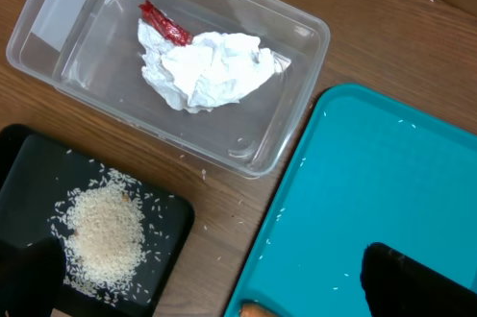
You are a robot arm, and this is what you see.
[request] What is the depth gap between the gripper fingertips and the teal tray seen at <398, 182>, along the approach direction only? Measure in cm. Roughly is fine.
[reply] About 29 cm.
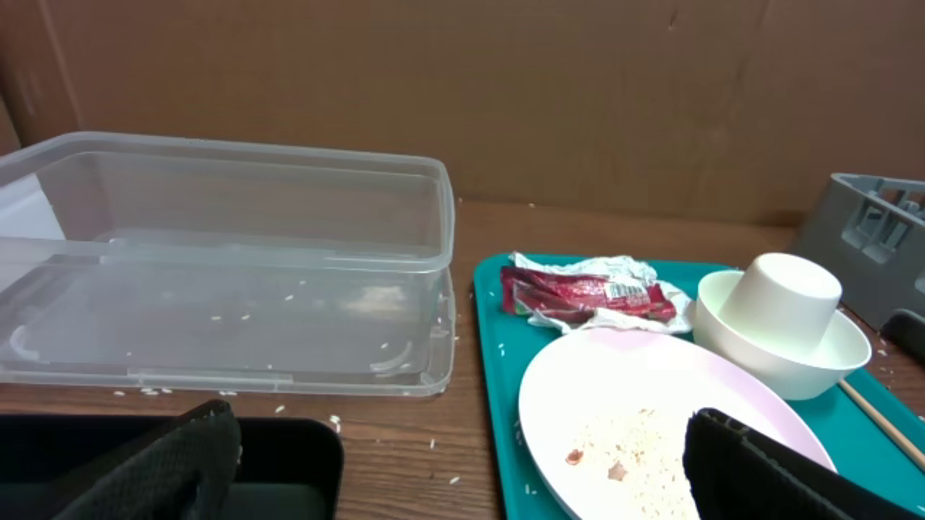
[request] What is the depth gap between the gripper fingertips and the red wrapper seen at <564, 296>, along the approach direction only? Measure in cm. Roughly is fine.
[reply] About 25 cm.
